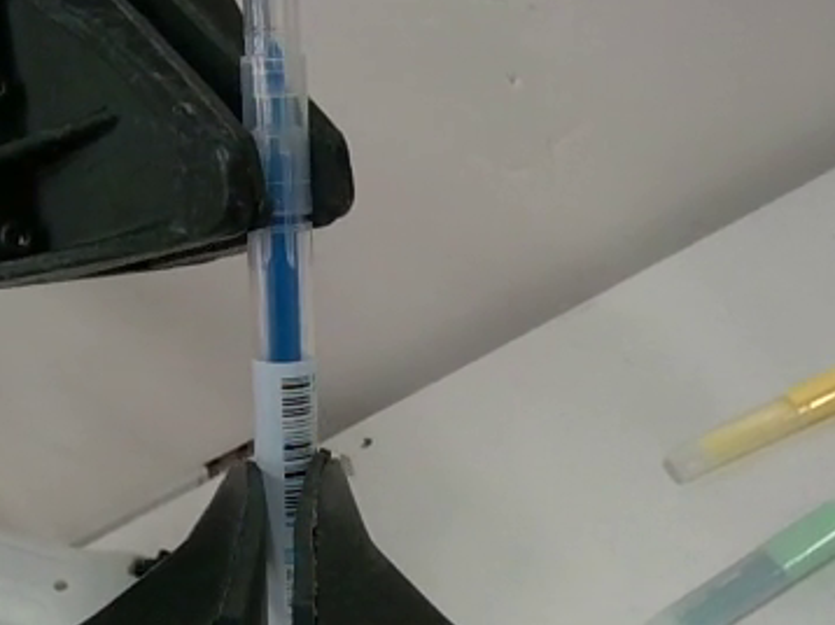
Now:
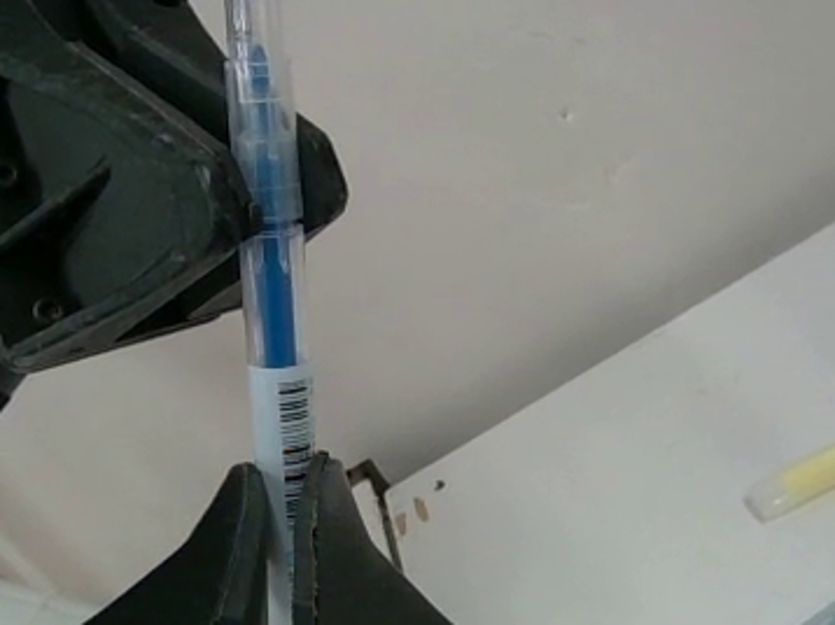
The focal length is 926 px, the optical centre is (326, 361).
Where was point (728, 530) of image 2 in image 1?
[648, 490]
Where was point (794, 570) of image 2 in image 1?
[708, 528]
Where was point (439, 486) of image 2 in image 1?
[367, 443]
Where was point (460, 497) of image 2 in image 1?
[388, 455]
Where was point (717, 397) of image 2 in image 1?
[642, 366]
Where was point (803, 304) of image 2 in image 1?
[729, 281]
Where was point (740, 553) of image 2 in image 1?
[658, 512]
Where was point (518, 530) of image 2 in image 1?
[444, 487]
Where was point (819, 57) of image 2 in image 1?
[758, 43]
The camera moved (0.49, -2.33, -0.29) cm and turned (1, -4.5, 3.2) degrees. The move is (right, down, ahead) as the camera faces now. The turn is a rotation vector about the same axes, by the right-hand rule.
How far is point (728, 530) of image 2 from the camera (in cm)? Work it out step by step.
Match in image 1: (648, 490)
Lens distortion: small
Corrected for the turn = (648, 490) rotated by (-1, 4.5, -3.2) degrees = (740, 490)
Shift in y = 490 - 530 = -40 px
Pixels from centre = 490 - 361 = 129 px
Depth = (focal length · move down - pixels from centre · move ahead) / shift = (926 · (-2.33) - 129 · (-0.29)) / (-40) = (-2157.58 - (-37.41)) / (-40) = -2120.17 / (-40) = 53.0 cm
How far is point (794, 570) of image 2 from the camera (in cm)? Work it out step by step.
Match in image 1: (708, 528)
Lens distortion: small
Corrected for the turn = (708, 528) rotated by (-1, 4.5, -3.2) degrees = (807, 527)
Shift in y = 527 - 570 = -43 px
Pixels from centre = 527 - 361 = 166 px
Depth = (focal length · move down - pixels from centre · move ahead) / shift = (926 · (-2.33) - 166 · (-0.29)) / (-43) = (-2157.58 - (-48.14)) / (-43) = -2109.44 / (-43) = 49.1 cm
